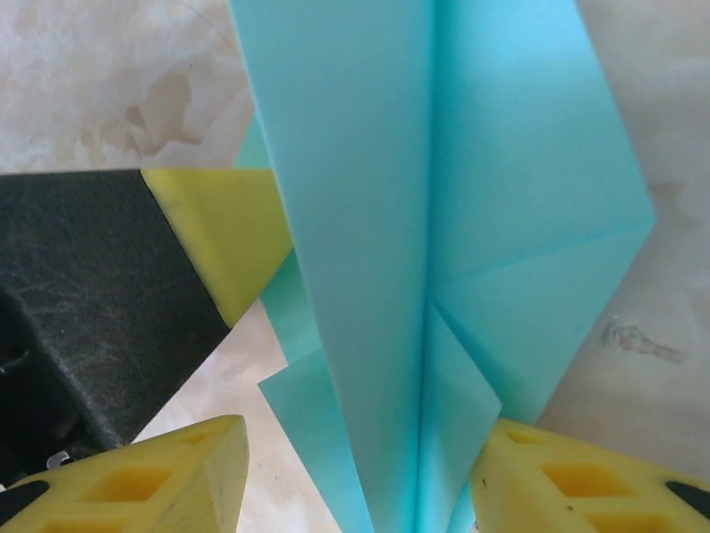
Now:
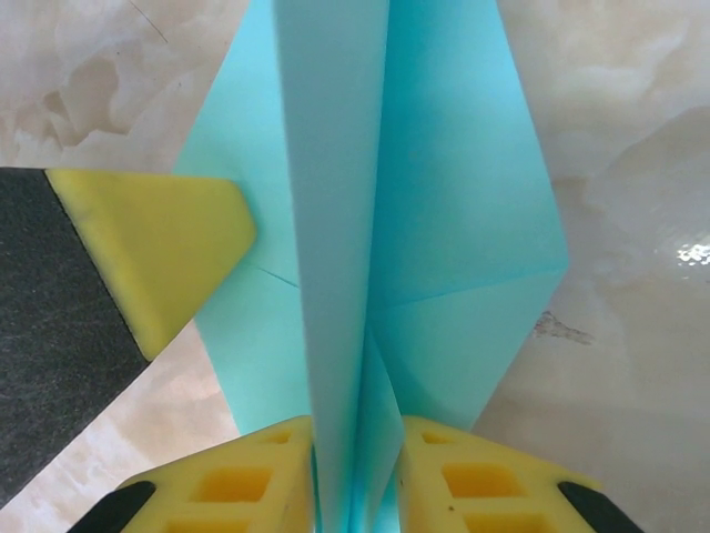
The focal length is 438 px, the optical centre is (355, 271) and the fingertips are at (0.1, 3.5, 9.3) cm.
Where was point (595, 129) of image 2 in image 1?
[694, 128]
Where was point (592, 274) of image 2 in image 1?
[687, 288]
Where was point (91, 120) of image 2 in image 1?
[167, 131]
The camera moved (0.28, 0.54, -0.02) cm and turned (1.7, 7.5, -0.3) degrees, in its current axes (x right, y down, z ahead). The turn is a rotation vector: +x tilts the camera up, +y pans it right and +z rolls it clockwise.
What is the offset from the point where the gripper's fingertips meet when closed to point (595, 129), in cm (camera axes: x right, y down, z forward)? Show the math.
Match in image 1: (694, 128)
Lens distortion: small
Corrected for the turn = (694, 128) rotated by (-1.7, -7.5, 0.3) degrees = (609, 155)
Disparity in y = 155 − 129 = 26 px
Pixels from centre = 155 − 271 = -116 px
Depth = (focal length × move down − pixels from centre × move ahead) ÷ disparity = (438 × 0.54 − (-116) × (-0.02)) ÷ 26 = (236.52 − 2.32) ÷ 26 = 234.2 ÷ 26 = 9.0 cm
Right of the camera = (x − centre x) × depth ÷ focal length = (595 − 355) × 9.0 ÷ 438 = 4.9 cm
Down from the camera = (y − centre y) × depth ÷ focal length = (129 − 271) × 9.0 ÷ 438 = -2.9 cm
From the fingertips = (right, down, depth) − fingertips = (4.9, -2.9, 9.0) − (0.1, 3.5, 9.3) = (4.8, -6.4, -0.3) cm
Would the fingertips close on that exact spot? no
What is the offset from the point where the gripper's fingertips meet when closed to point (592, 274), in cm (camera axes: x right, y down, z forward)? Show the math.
Match in image 1: (687, 288)
Lens distortion: small
Corrected for the turn = (687, 288) rotated by (-1.7, -7.5, 0.3) degrees = (605, 301)
Disparity in y = 301 − 274 = 27 px
Pixels from centre = 301 − 271 = 30 px
Depth = (focal length × move down − pixels from centre × move ahead) ÷ disparity = (438 × 0.54 − 30 × (-0.02)) ÷ 27 = (236.52 − (-0.6)) ÷ 27 = 237.12 ÷ 27 = 8.8 cm
Right of the camera = (x − centre x) × depth ÷ focal length = (592 − 355) × 8.8 ÷ 438 = 4.8 cm
Down from the camera = (y − centre y) × depth ÷ focal length = (274 − 271) × 8.8 ÷ 438 = 0.1 cm
From the fingertips = (right, down, depth) − fingertips = (4.8, 0.1, 8.8) − (0.1, 3.5, 9.3) = (4.7, -3.4, -0.5) cm
Would the fingertips close on that exact spot? no
